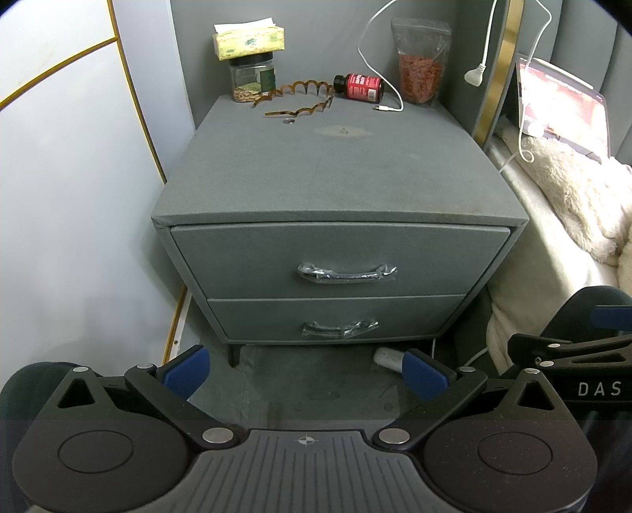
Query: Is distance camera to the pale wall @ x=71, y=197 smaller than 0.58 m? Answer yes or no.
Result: Yes
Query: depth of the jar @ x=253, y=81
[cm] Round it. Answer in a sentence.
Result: The distance from the camera to the jar @ x=253, y=81 is 46 cm.
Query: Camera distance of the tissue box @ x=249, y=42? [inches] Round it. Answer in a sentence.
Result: The tissue box @ x=249, y=42 lies at roughly 15 in from the camera.
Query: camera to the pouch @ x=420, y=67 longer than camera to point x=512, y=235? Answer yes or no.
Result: Yes
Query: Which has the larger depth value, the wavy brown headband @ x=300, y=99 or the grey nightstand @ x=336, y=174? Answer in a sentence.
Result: In this photo, of the wavy brown headband @ x=300, y=99 and the grey nightstand @ x=336, y=174, the more distant one is the wavy brown headband.
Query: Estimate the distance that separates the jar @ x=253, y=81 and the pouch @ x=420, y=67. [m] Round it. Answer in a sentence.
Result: The 3D distance between the jar @ x=253, y=81 and the pouch @ x=420, y=67 comes to 0.33 m.
